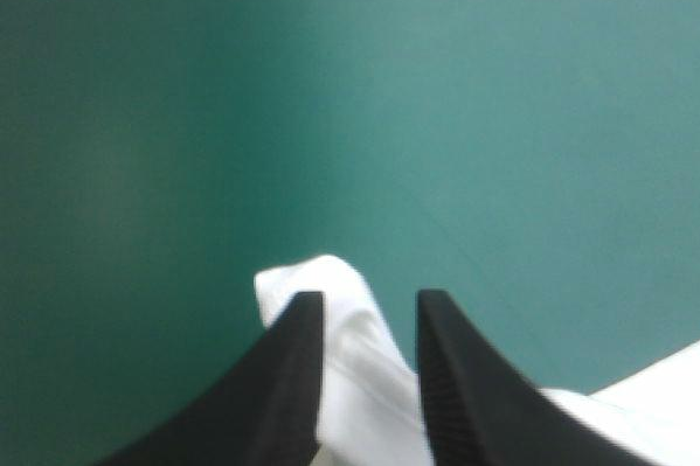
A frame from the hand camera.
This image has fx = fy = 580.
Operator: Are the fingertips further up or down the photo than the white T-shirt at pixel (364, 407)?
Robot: up
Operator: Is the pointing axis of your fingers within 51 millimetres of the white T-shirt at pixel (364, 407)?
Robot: nope
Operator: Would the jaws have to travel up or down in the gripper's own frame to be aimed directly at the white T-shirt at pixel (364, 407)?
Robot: down
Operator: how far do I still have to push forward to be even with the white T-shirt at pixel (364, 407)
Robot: 9 centimetres
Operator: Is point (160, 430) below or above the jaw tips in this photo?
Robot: below
